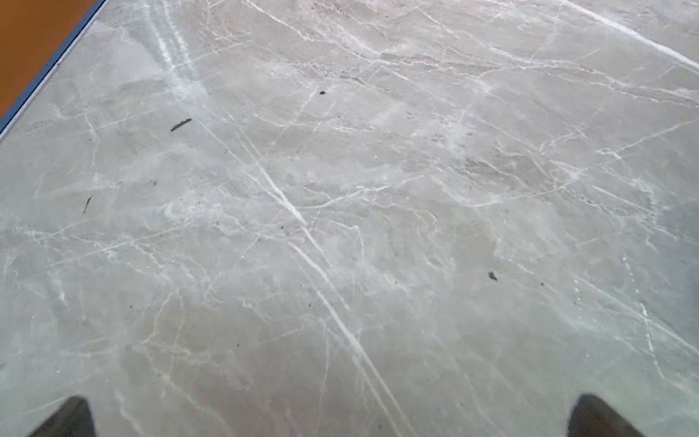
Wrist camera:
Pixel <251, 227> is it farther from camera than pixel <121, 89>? No
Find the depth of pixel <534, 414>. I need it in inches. 6.5 in
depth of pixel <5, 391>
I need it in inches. 7.4 in
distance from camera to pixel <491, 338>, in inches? 7.0 in
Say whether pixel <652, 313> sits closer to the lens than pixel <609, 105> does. Yes
